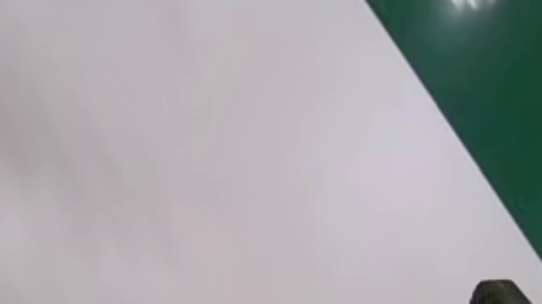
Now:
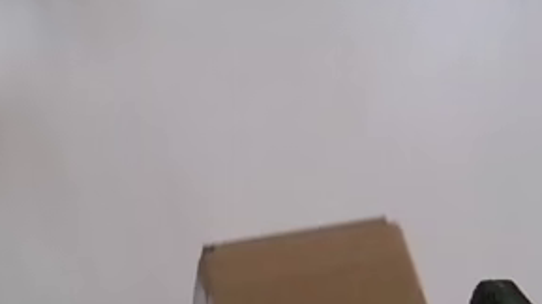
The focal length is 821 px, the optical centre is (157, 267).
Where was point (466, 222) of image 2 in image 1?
out of view
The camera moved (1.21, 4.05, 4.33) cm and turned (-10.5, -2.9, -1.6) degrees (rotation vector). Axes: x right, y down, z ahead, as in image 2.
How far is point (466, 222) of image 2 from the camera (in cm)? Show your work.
Match in image 1: out of view, so can't triangulate
Depth ≈ 44.0 cm
